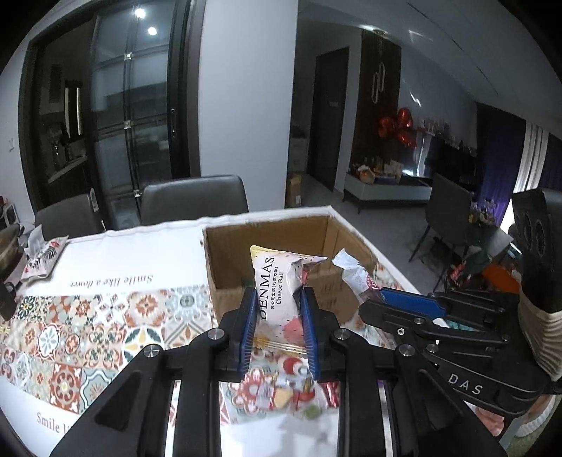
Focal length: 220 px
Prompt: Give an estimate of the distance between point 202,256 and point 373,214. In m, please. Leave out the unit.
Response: 2.379

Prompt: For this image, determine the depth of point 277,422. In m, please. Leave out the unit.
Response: 0.219

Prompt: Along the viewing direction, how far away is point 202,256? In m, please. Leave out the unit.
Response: 0.515

